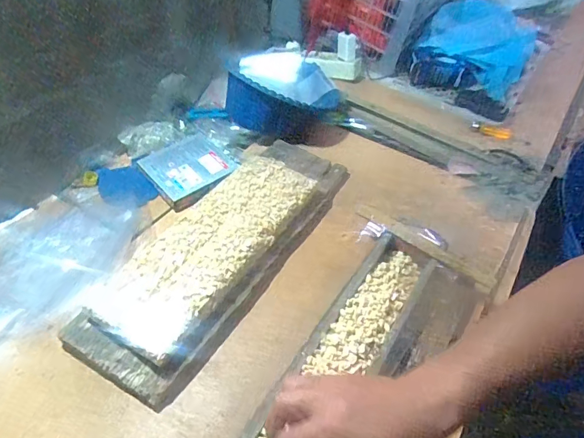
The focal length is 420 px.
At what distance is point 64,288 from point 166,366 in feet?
0.710

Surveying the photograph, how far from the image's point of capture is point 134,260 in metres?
0.578

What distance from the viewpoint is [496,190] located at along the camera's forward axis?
2.653 feet

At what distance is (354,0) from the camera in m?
0.868

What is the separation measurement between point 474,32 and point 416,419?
3.012 ft

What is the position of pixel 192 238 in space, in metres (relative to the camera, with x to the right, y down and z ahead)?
(-0.142, 0.028, 0.605)

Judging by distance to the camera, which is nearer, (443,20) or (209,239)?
(209,239)

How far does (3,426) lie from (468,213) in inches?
29.08

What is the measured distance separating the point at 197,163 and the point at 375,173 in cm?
32.9

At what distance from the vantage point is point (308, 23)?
927 millimetres

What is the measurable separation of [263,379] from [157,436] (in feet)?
0.442

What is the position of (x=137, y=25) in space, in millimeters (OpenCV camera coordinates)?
(-284, -356, 776)

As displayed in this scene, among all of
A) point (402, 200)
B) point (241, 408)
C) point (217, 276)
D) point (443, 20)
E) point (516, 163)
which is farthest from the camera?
point (443, 20)

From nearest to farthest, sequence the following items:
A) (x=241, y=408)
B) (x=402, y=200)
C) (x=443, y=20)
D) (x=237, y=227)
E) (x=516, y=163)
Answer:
(x=241, y=408), (x=237, y=227), (x=402, y=200), (x=516, y=163), (x=443, y=20)

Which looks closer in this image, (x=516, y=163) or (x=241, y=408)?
(x=241, y=408)

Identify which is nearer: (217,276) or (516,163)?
(217,276)

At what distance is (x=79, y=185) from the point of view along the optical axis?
2.476 ft

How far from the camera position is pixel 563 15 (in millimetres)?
1229

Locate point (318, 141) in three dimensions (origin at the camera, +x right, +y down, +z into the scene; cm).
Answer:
(5.5, -16.3, 88.8)

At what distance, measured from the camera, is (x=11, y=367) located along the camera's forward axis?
523mm

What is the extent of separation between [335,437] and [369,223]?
1.211 feet

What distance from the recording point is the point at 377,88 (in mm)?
910

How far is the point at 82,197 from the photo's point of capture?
2.426ft
